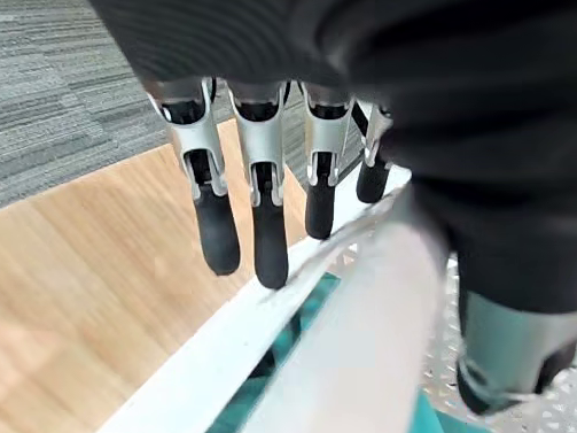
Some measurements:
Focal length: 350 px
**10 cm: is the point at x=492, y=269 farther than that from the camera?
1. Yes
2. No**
2. No

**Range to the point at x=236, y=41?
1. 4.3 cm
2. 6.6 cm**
2. 6.6 cm

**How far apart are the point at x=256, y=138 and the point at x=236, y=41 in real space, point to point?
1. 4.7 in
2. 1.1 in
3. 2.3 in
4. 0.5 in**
3. 2.3 in

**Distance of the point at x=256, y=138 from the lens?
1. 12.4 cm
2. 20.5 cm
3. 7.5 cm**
1. 12.4 cm

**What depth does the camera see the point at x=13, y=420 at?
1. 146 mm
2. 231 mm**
1. 146 mm

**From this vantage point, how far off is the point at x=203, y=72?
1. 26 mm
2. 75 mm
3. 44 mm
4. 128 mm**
2. 75 mm

